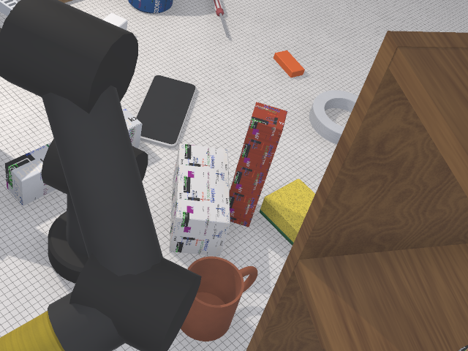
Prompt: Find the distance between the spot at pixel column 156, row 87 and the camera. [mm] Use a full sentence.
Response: The distance between the camera and the spot at pixel column 156, row 87 comes out to 1072 millimeters.

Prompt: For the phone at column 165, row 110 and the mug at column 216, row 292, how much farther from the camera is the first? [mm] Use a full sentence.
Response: The phone at column 165, row 110 sits deeper in the scene than the mug at column 216, row 292, by 215 millimeters.

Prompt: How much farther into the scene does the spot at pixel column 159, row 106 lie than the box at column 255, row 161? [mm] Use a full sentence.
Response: Relative to the camera, the spot at pixel column 159, row 106 is deeper than the box at column 255, row 161 by 213 millimeters.

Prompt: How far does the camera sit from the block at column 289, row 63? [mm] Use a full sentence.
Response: In camera coordinates, the block at column 289, row 63 has a depth of 1180 millimeters.

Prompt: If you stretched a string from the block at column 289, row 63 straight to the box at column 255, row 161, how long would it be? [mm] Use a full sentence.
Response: The segment joining the block at column 289, row 63 and the box at column 255, row 161 has a length of 403 millimeters.

